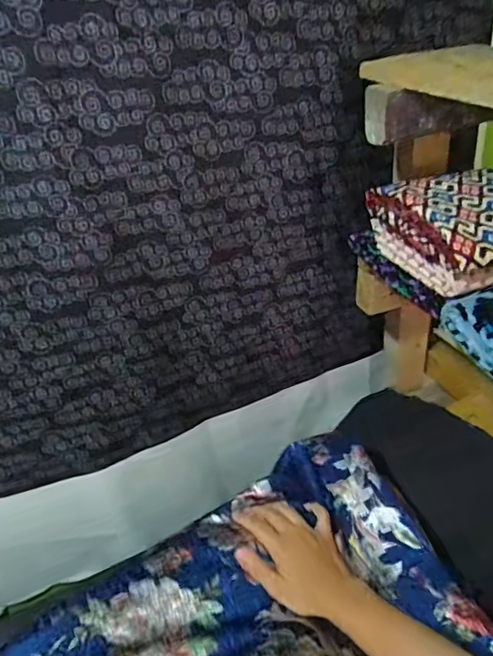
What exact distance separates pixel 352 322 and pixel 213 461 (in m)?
0.313

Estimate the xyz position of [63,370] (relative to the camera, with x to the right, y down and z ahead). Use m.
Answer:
(-0.218, 0.052, 0.637)

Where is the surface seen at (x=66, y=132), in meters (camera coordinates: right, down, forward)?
(-0.170, -0.186, 0.515)

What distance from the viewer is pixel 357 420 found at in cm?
73.3

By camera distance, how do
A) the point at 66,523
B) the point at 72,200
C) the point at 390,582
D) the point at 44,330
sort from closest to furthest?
the point at 390,582, the point at 72,200, the point at 44,330, the point at 66,523

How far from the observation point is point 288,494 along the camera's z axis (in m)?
0.596

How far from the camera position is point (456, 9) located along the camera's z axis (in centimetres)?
61.7

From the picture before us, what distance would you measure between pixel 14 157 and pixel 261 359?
41.0 centimetres

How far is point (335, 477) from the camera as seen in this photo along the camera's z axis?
1.865 ft

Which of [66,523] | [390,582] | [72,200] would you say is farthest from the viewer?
[66,523]

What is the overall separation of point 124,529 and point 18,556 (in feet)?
0.507

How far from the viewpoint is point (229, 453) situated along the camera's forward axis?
0.834 metres

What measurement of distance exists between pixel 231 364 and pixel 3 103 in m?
0.413

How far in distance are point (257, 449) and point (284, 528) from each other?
0.976 ft

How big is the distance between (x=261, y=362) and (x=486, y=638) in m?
0.450

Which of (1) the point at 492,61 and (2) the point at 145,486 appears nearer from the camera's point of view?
(1) the point at 492,61

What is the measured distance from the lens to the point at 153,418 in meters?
0.727

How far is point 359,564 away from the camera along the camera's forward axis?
0.519 m

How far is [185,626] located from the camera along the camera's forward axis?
46.2 cm

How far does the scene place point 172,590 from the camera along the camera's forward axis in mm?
486

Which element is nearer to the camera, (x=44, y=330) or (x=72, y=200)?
(x=72, y=200)

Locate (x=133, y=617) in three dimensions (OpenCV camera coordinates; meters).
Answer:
(-0.101, 0.263, 0.467)

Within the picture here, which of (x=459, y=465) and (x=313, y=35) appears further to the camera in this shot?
(x=459, y=465)
